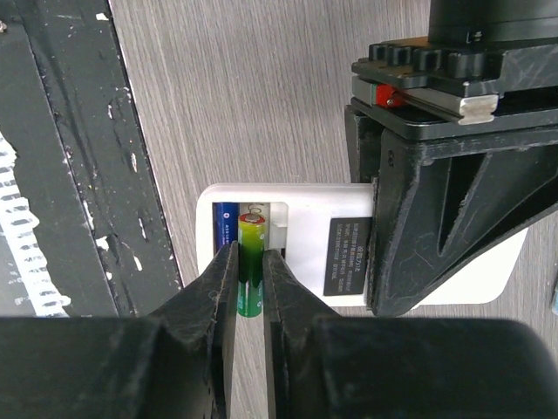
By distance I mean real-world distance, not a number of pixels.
The spot at pixel column 373, row 236 and the spot at pixel column 95, row 82: distance? Round it. Don't use digits.
=> Twenty-four centimetres
In this picture, how far from the camera is the spot at pixel column 263, row 232? Round it. Don't use digits.
=> Fourteen centimetres
Which sits in front relative to the camera, the spot at pixel column 95, row 82 or the spot at pixel column 384, row 68?
=> The spot at pixel column 384, row 68
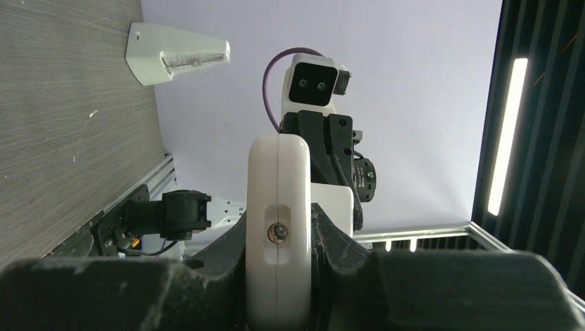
The spot at pixel column 480, row 33 and the spot at pixel column 85, row 29: distance? Round it. Don't use digits.
=> Ninety-two centimetres
In this picture, how far from the camera is the spot at pixel column 85, row 29? Round it. Don't use digits.
=> Forty-six centimetres
Which sits in front relative to the camera, the spot at pixel column 105, row 192 or the spot at pixel column 480, row 33?
=> The spot at pixel column 105, row 192
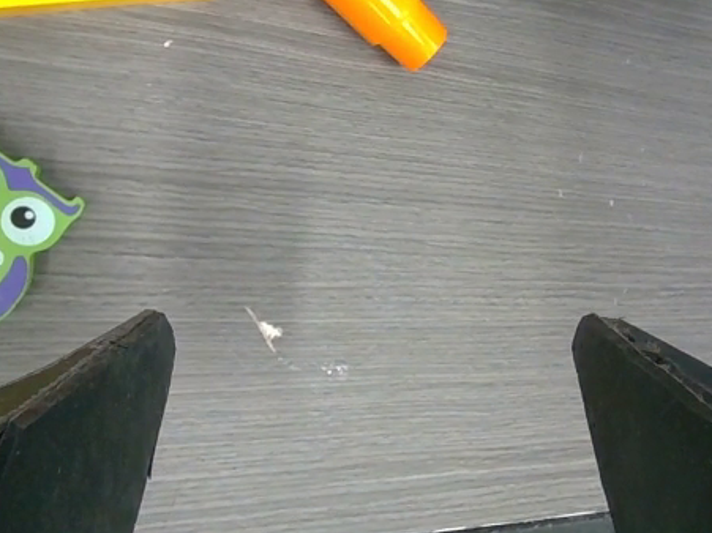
The spot at pixel column 90, row 379 and the spot at pixel column 30, row 37: distance? Round it. Don't use digits.
=> Twenty centimetres
In this picture, how far from the camera is the spot at pixel column 90, row 379? Round it. Don't use digits.
=> Eleven centimetres
Which sits in front relative to the camera, the spot at pixel column 191, row 112 or the spot at pixel column 92, row 347?
=> The spot at pixel column 92, row 347
